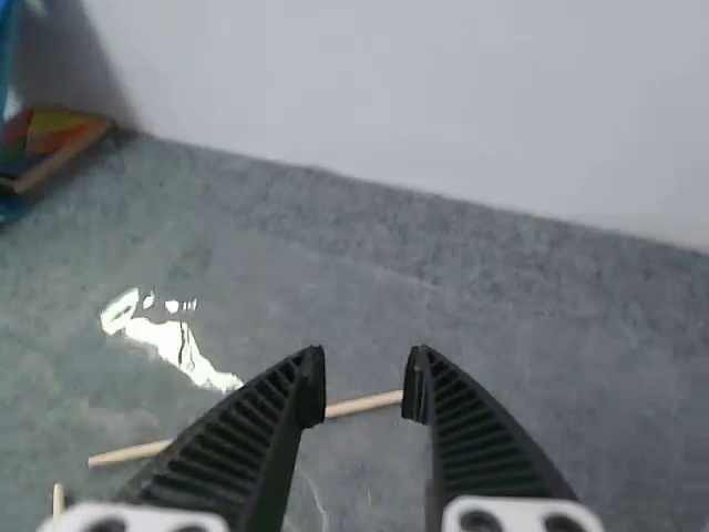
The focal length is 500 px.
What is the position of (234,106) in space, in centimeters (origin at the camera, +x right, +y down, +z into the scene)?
(-9.0, -12.1, 40.0)

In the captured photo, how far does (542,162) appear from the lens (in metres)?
0.315

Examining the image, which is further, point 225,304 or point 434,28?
point 225,304

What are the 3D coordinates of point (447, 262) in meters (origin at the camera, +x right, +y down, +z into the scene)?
(0.065, 0.001, 0.331)

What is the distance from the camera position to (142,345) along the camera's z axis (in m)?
0.328

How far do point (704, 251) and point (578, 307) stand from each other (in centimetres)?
8.8

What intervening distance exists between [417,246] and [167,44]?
0.793 ft

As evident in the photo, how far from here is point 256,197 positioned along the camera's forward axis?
398 millimetres

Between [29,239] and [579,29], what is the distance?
41.7 cm

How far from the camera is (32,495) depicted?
27.8cm

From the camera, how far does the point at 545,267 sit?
316mm

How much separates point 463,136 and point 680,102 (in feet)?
0.386

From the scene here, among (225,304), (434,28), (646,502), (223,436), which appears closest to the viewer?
(223,436)

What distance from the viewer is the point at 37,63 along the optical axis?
45.7 cm

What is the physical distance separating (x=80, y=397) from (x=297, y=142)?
0.765 ft

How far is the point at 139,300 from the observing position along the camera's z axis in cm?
35.2

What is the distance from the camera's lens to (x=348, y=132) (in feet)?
1.199

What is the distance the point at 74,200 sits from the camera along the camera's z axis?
43.2cm

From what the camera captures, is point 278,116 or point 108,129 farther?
point 108,129

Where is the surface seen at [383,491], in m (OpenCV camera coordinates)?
(0.018, 0.114, 0.250)

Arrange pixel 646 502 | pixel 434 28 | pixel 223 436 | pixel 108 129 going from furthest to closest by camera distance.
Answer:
pixel 108 129 → pixel 434 28 → pixel 646 502 → pixel 223 436

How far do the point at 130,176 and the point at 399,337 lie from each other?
0.285m
